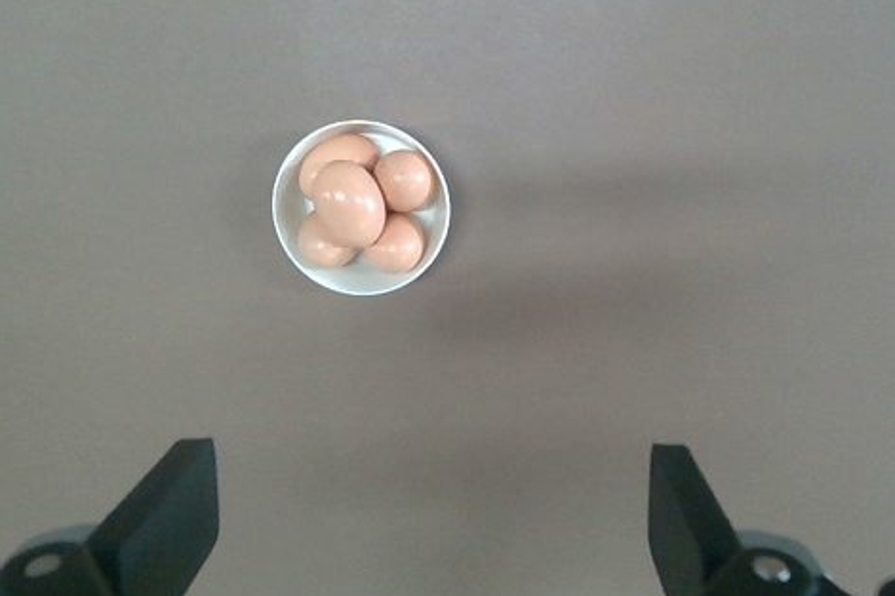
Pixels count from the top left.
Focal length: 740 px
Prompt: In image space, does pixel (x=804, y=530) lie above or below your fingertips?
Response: Below

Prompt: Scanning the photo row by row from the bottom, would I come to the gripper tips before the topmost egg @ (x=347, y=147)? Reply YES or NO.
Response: YES

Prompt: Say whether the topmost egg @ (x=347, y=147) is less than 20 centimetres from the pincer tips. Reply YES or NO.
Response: NO

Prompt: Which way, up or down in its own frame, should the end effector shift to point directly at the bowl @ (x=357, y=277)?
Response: Down

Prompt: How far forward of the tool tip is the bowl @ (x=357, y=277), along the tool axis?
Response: Roughly 34.8 centimetres

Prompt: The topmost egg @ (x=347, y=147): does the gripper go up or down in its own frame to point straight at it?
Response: Up

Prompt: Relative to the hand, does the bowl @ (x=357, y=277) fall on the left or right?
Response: Left

